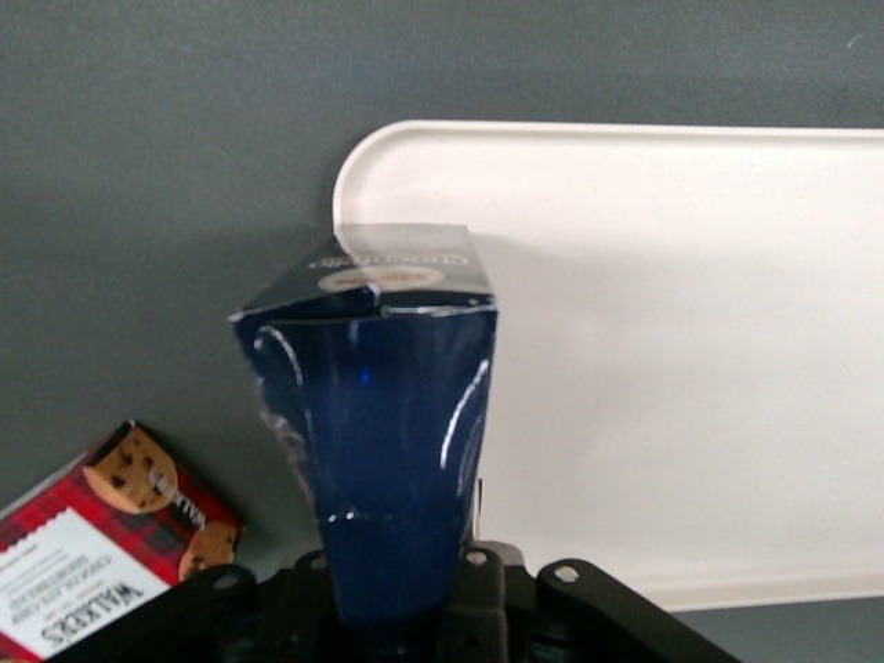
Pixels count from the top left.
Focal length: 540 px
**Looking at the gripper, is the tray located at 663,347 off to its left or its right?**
right

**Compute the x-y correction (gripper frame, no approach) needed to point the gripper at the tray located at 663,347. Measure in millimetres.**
right by 115 mm / up by 33 mm

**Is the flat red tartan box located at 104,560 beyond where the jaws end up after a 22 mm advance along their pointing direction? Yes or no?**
yes

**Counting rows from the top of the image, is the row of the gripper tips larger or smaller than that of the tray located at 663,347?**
larger

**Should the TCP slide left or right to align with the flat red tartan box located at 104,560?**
left

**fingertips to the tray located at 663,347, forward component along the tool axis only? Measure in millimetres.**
94 mm

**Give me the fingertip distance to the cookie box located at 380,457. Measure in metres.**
0.087 m

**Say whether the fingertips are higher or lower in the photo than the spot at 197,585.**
higher

